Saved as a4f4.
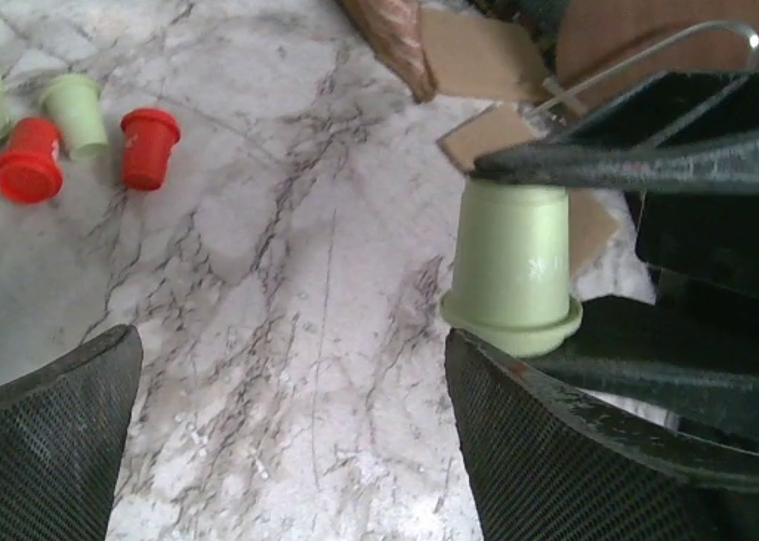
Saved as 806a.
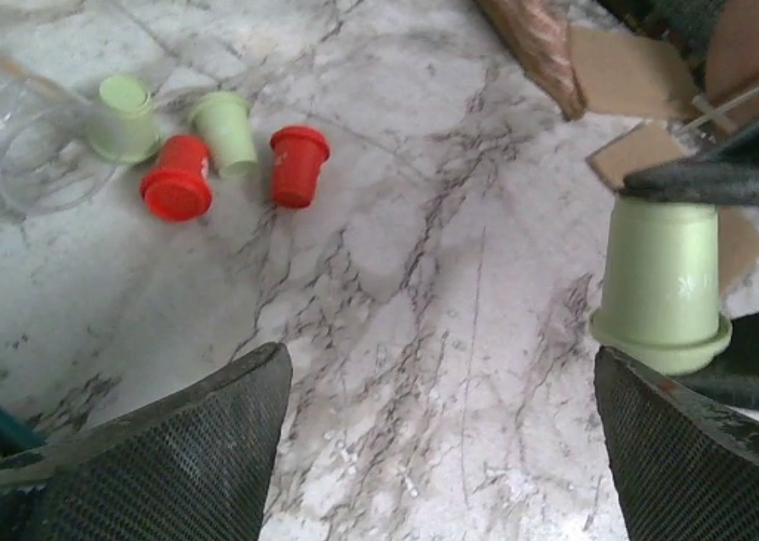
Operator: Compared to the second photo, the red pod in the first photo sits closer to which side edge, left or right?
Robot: left
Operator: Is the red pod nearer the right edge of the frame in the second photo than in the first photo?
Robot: yes
